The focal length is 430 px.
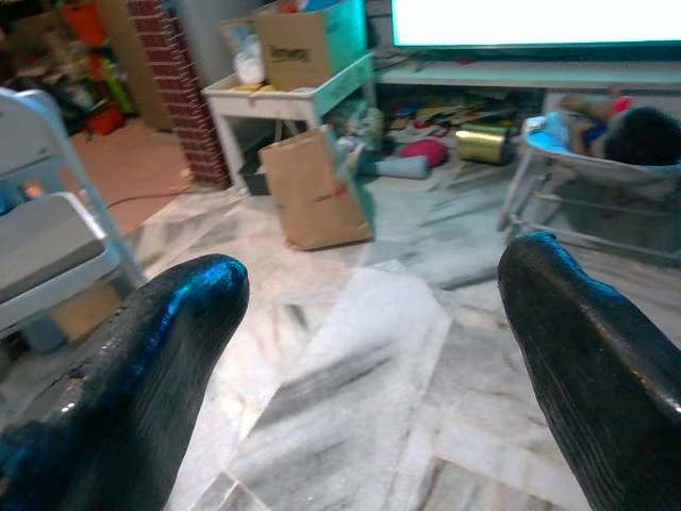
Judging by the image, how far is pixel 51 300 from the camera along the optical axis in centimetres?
82.4

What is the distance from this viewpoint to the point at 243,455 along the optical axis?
0.906m

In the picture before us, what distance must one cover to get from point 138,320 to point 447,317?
3.567 feet

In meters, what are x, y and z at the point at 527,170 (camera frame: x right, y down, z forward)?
(0.507, -0.222, 1.164)

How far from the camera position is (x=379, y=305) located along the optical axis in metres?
1.169

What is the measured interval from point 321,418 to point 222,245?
2.486 feet

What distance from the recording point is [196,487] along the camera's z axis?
2.863 ft

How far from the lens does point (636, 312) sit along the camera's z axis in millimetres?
69

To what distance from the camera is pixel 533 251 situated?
9.1cm

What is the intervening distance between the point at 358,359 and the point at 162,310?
1.006 meters

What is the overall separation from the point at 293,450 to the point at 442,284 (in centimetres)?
57.9

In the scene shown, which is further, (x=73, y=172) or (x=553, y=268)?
(x=73, y=172)

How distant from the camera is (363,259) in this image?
4.336 feet

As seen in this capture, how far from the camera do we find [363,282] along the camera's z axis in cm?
124.4

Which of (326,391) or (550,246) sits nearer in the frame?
(550,246)

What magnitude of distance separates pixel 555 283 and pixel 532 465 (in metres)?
0.890

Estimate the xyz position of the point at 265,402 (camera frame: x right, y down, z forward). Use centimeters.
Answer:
(-17.2, 34.5, 98.9)

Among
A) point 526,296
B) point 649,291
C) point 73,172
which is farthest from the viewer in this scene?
point 649,291

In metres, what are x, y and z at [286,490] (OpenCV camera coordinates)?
(-0.105, 0.465, 0.842)

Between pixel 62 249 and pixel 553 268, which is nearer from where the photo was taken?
pixel 553 268

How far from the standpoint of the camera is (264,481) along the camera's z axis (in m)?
0.859

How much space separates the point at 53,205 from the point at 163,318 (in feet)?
3.755

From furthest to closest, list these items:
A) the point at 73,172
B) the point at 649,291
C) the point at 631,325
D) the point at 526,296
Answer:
1. the point at 649,291
2. the point at 73,172
3. the point at 526,296
4. the point at 631,325
